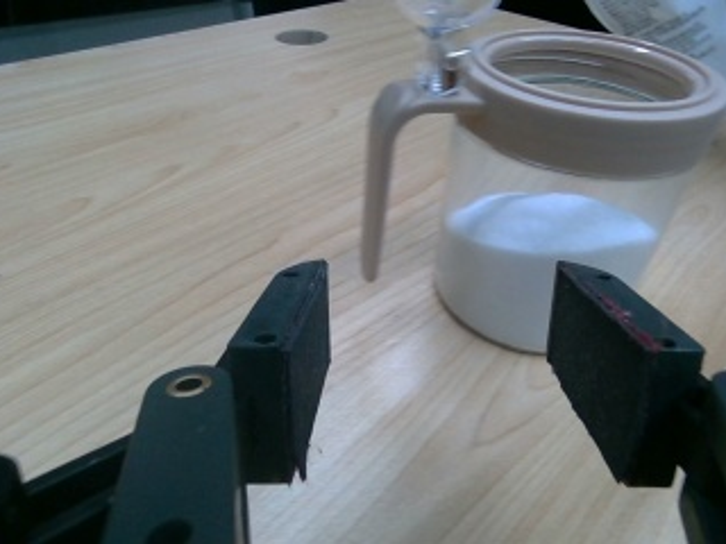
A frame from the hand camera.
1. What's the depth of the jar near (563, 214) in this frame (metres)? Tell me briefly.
Along the camera's viewing axis, the jar near (563, 214) is 0.142 m out.
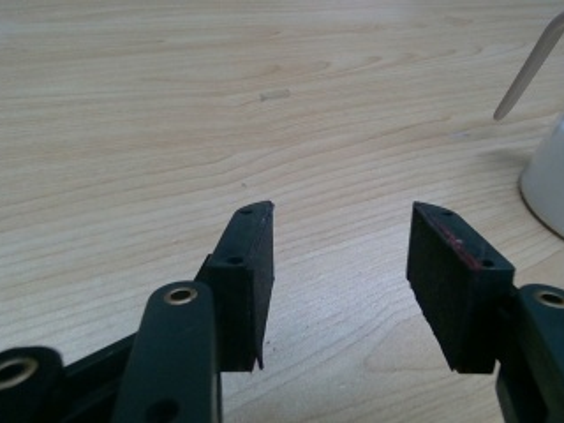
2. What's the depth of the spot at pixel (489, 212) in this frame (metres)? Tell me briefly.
Along the camera's viewing axis, the spot at pixel (489, 212) is 0.293 m out.
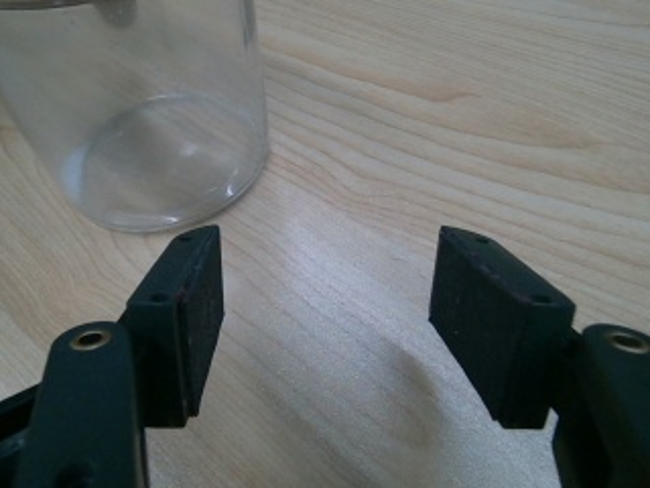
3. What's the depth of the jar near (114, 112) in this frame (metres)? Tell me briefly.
Along the camera's viewing axis, the jar near (114, 112) is 0.106 m out.
